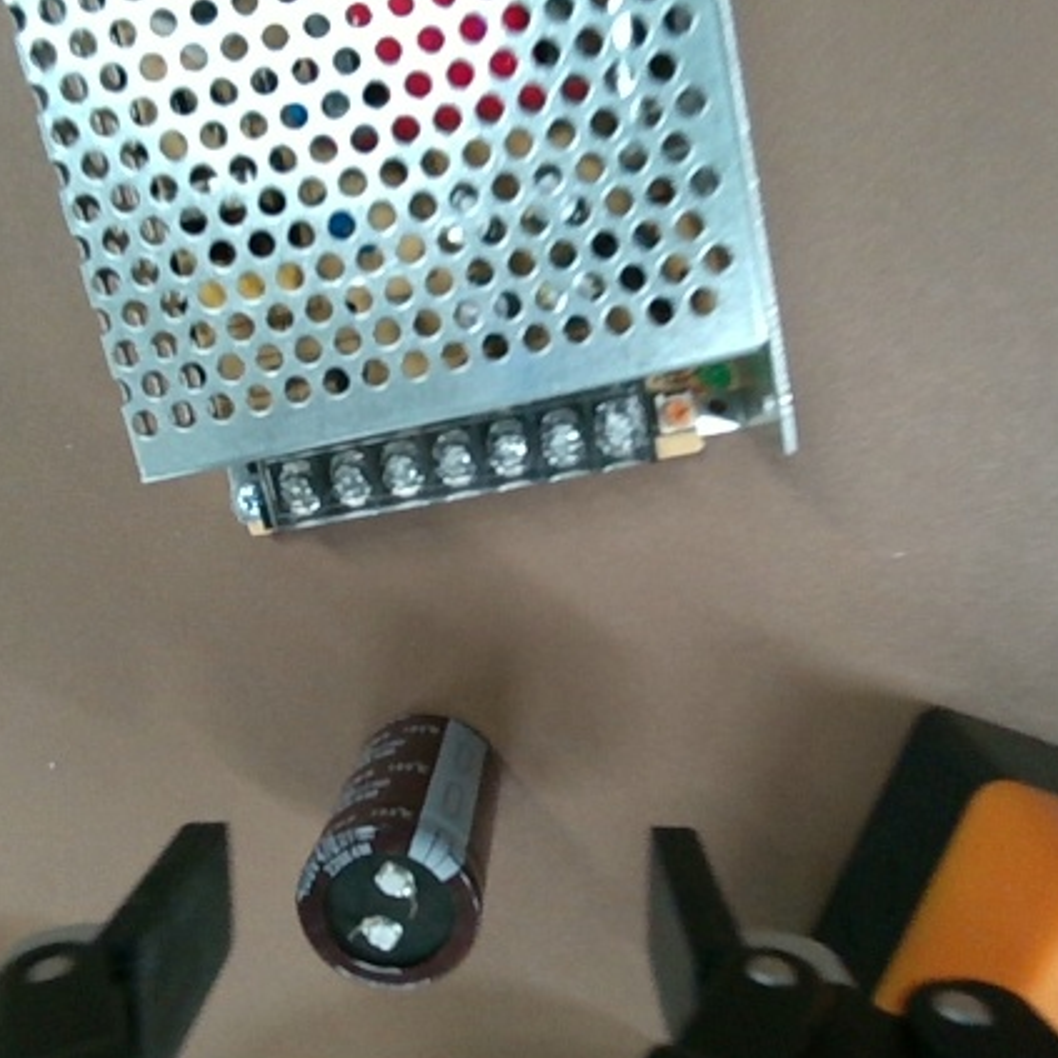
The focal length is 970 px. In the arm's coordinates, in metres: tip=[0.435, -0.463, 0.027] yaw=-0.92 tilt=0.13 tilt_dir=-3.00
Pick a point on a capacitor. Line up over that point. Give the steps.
Capacitor: pixel (403, 849)
Going straight down, the gripper lands at: (437, 902)
Error right in the image ≈ -0.002 m
Error up in the image ≈ 0.020 m
Image right, in the arm's axes = (cos(yaw), sin(yaw)) = (cos(-0.92), sin(-0.92)) = (0.606, -0.796)
Image up, in the arm's axes = (-sin(yaw), cos(yaw)) = (0.796, 0.606)
Move = error right · image right + error up · image up = -0.002 · (0.606, -0.796) + 0.020 · (0.796, 0.606) = (0.015, 0.014) m
Goal = tip + move = (0.435, -0.463) + (0.015, 0.014) = (0.450, -0.449) m
Distance to move = √(0.015² + 0.014²) = 0.021 m
Already lined up (within 0.02 m)? 0.021 ≥ 0.02, so no
